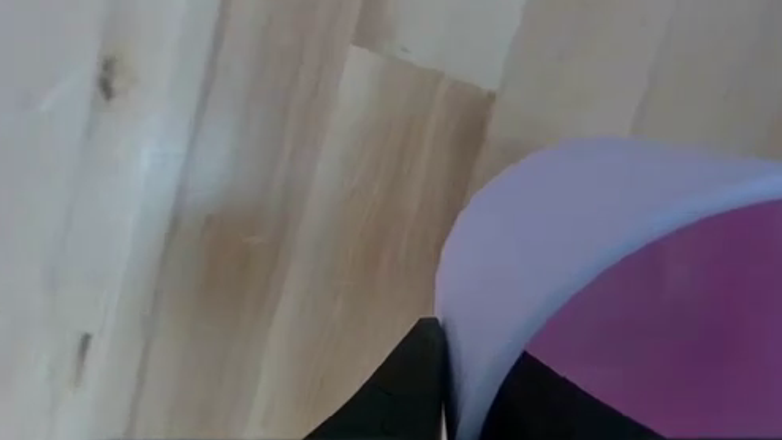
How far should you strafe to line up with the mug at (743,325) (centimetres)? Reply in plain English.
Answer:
Measured sideways from the fingers, the position of the mug at (743,325) is 7.5 cm right.
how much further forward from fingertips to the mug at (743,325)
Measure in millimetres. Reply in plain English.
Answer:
Counting only the direction the gripper points, the mug at (743,325) is ahead of the jaw tips by 15 mm.
